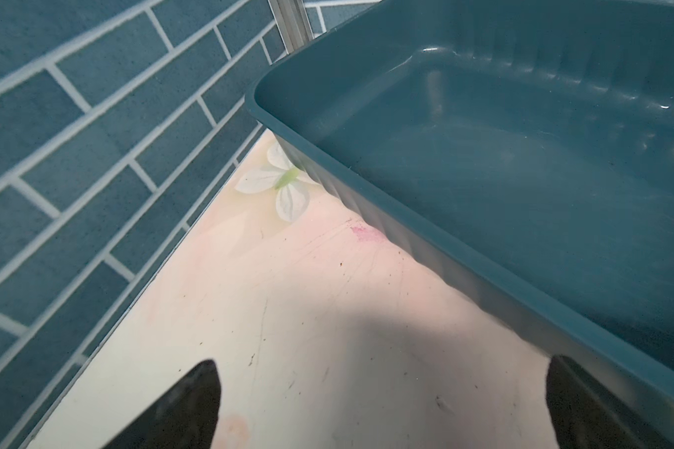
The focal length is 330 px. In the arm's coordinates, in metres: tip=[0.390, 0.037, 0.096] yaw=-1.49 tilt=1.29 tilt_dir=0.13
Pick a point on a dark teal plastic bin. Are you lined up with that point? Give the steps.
Dark teal plastic bin: at (610, 157)
Where the gripper would land if it went straight down: (406, 445)
Gap right in the image ≈ 0.158 m
Gap up in the image ≈ 0.149 m
Image right, in the arm's axes = (cos(yaw), sin(yaw)) = (cos(-1.49), sin(-1.49)) = (0.081, -0.997)
Image up, in the arm's axes = (-sin(yaw), cos(yaw)) = (0.997, 0.081)
Move = gap right · image right + gap up · image up = 0.158 · (0.081, -0.997) + 0.149 · (0.997, 0.081) = (0.161, -0.145) m
Target = tip + move = (0.390, 0.037) + (0.161, -0.145) = (0.551, -0.108) m
Distance to move = √(0.161² + (-0.145)²) = 0.217 m
Lined up (within 0.02 m)? 0.217 ≥ 0.02, so no
